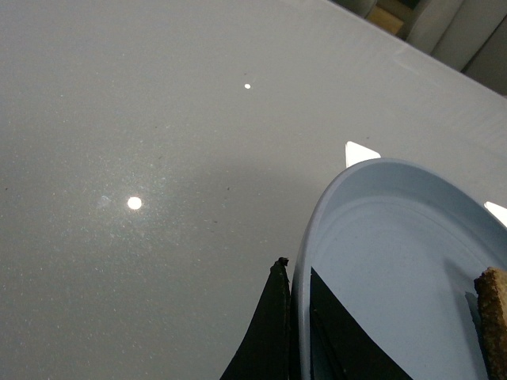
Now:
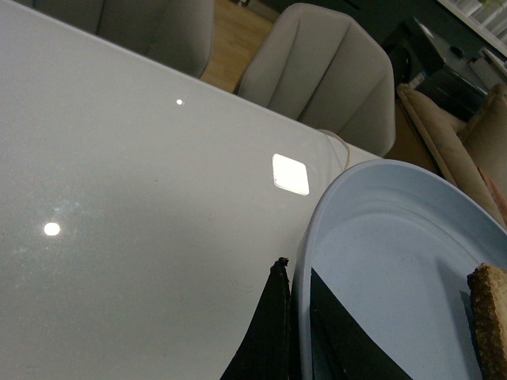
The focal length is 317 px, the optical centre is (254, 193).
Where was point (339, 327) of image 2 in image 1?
on the gripper
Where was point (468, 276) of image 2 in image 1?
moved
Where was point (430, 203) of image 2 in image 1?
moved
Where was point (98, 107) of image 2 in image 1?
[287, 42]
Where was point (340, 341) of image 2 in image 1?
on the gripper
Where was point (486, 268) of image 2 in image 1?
moved
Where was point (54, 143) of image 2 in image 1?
[254, 78]
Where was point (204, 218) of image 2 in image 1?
hidden
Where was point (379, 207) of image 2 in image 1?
moved
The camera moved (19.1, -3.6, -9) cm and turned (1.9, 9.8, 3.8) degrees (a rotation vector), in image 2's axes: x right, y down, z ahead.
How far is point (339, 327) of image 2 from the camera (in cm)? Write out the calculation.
Match in image 1: it moves with the camera, so can't triangulate
Estimated depth ≈ 7.0 cm
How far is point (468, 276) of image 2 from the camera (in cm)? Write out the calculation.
Match in image 1: it moved, so can't triangulate
Estimated depth ≈ 16.8 cm
